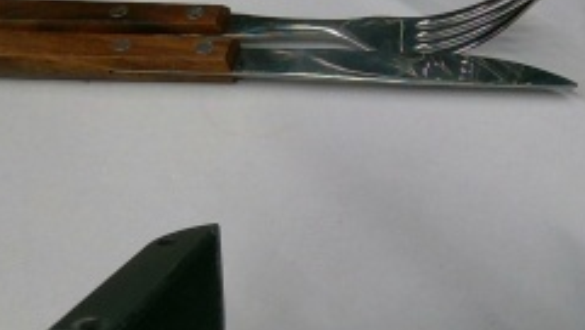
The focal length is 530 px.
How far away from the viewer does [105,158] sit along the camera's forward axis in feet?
0.54

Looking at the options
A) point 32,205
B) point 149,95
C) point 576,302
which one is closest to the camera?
point 576,302

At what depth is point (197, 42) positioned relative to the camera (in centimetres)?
17.8

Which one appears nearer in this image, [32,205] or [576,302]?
[576,302]

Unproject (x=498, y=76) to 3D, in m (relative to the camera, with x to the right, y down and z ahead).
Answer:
(0.064, -0.028, 0.160)

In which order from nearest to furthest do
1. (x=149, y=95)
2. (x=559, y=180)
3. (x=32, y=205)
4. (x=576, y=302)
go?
(x=576, y=302)
(x=559, y=180)
(x=32, y=205)
(x=149, y=95)

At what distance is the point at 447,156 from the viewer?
0.15 metres

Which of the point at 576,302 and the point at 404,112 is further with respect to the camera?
the point at 404,112

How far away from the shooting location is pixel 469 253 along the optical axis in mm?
126

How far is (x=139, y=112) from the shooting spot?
17.6 cm

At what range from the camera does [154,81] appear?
184 mm

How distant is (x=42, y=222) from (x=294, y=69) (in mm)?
85

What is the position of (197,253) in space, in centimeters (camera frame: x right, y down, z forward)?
(-1.4, 1.3, 7.9)

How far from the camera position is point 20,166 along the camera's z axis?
16.7 cm

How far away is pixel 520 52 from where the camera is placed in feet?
0.56

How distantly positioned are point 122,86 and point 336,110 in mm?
72

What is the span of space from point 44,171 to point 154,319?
0.368ft

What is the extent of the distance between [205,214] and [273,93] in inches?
1.90

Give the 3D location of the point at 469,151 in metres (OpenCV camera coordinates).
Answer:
(0.051, -0.004, 0.147)

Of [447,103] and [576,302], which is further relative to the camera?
[447,103]

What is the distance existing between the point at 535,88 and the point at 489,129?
0.02 metres

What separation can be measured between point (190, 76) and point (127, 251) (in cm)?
6.3

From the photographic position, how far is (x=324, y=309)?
0.404ft
